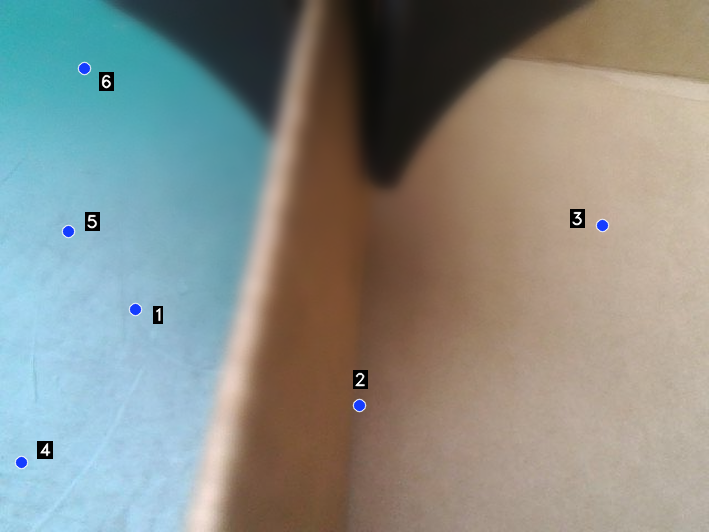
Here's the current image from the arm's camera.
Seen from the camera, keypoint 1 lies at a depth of 0.160 metres.
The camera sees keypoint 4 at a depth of 0.147 metres.
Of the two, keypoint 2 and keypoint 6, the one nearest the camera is keypoint 2.
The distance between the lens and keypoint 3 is 0.171 metres.
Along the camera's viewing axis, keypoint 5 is 0.165 metres out.
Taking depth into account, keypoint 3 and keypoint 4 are 0.180 metres apart.
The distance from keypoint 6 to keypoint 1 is 0.086 metres.
